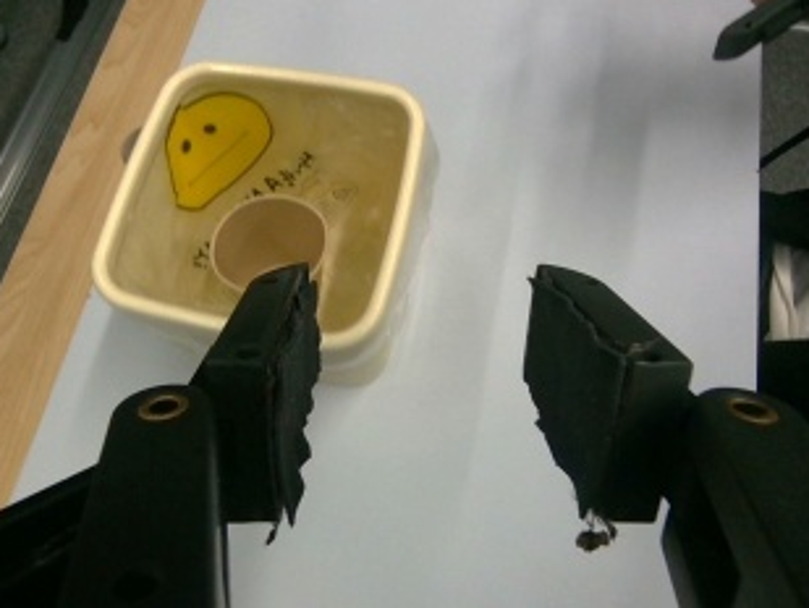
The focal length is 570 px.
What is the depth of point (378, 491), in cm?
38.9
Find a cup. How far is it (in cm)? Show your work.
Pixel: (270, 234)
Opposite edges: (209, 251), (325, 231)
Apparent size = sqrt((325 - 209)^2 + (251 - 231)^2) = 118 px
Actual size: about 7.6 cm
Depth = focal length * actual size / apparent size = 570 * 7.6 / 118 = 36.7 cm
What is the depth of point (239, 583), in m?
0.376
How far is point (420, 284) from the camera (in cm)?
43.7
